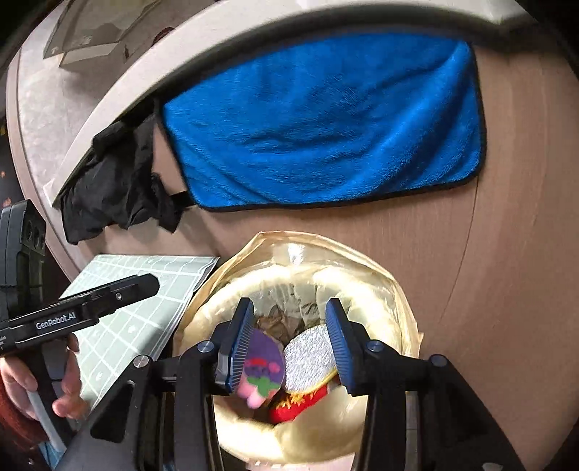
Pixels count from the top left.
distance camera to the spot at pixel (435, 225)	8.3 inches
the hanging blue microfibre towel located at (326, 120)/the purple-and-pink eggplant-shaped sponge located at (262, 366) closer to camera	The hanging blue microfibre towel
the purple-and-pink eggplant-shaped sponge located at (262, 366)–the hanging blue microfibre towel located at (326, 120) distance	10.5 inches
distant one of the spot at pixel (473, 281), the spot at pixel (118, 245)	The spot at pixel (118, 245)
nearest to cam (the spot at pixel (185, 170)|the shiny gold plastic bag located at (380, 290))	The shiny gold plastic bag located at (380, 290)
the spot at pixel (168, 284) distance to camera	12.8 inches
the shiny gold plastic bag located at (380, 290) → the spot at pixel (168, 284) length	12.4 inches
